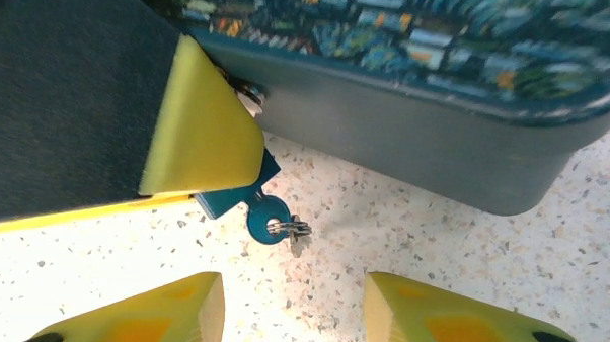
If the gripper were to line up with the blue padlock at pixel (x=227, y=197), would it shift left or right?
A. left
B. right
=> A
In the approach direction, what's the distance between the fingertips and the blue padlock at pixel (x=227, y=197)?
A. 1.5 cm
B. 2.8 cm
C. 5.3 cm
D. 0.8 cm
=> B
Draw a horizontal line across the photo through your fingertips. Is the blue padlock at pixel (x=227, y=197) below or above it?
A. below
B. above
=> B
